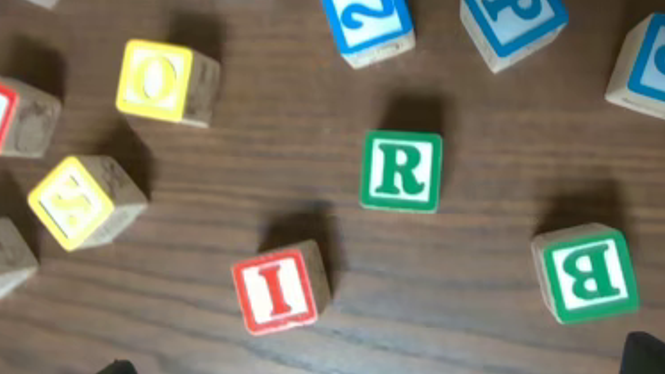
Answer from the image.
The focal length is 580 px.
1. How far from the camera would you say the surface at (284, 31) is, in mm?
The surface at (284, 31) is at a depth of 260mm.
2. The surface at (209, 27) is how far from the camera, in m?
In camera coordinates, the surface at (209, 27) has a depth of 0.267m.
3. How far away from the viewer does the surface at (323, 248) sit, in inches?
Along the camera's viewing axis, the surface at (323, 248) is 10.2in out.
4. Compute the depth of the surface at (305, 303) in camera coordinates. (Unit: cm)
The depth of the surface at (305, 303) is 22.9cm.
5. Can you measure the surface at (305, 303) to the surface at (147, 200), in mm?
Going straight from the surface at (305, 303) to the surface at (147, 200) covers 96mm.
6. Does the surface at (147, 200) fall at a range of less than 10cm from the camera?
No
